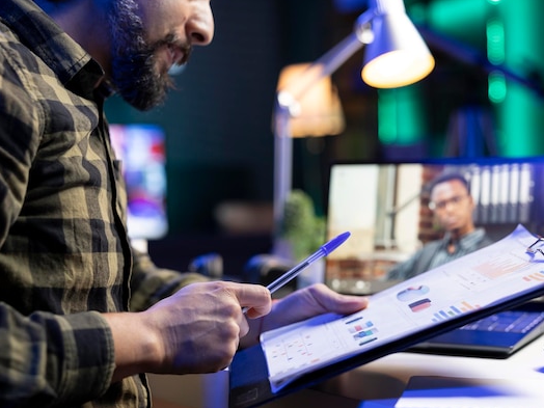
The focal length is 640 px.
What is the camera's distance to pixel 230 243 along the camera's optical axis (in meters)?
4.06

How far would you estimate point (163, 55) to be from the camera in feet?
2.87

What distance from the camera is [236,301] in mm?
639

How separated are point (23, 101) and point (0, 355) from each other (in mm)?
230

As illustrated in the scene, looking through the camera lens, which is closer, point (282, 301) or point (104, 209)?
point (104, 209)

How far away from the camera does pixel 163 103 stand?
101 cm

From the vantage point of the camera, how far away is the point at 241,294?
66 centimetres

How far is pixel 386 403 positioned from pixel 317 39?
4107 millimetres

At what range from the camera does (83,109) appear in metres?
0.71

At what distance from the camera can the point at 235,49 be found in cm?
490

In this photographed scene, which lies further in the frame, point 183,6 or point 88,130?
point 183,6

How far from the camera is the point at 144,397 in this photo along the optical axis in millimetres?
712

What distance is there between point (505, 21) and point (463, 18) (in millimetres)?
318

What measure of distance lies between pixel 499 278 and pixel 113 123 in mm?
4266

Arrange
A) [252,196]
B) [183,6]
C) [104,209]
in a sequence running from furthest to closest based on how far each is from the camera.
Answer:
1. [252,196]
2. [183,6]
3. [104,209]

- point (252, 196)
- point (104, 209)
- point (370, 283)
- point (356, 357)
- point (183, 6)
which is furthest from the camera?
point (252, 196)

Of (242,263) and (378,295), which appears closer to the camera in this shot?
(378,295)

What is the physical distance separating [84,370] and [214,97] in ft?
14.6

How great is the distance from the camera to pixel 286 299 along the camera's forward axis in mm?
869

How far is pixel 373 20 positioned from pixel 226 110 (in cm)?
384

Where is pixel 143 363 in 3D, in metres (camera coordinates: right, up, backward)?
(-0.11, -0.14, -0.56)

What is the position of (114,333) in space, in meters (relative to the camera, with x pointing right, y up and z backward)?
(-0.14, -0.11, -0.55)

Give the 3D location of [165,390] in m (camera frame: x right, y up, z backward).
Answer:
(-0.13, -0.24, -0.81)
